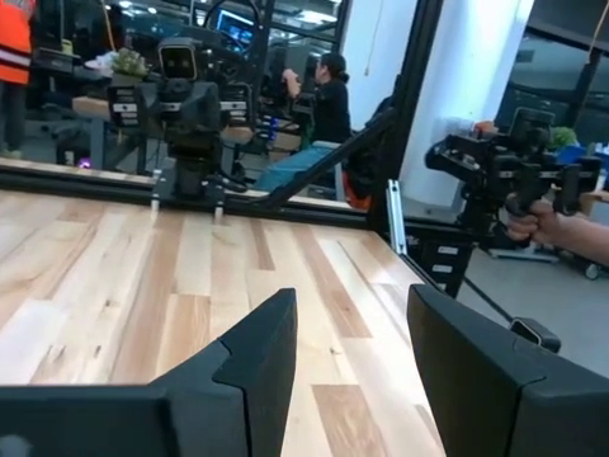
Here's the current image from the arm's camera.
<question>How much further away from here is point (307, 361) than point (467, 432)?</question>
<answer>32.7 cm.</answer>
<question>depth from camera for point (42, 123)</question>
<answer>427.6 cm.</answer>
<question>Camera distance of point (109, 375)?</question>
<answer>33.6 cm.</answer>
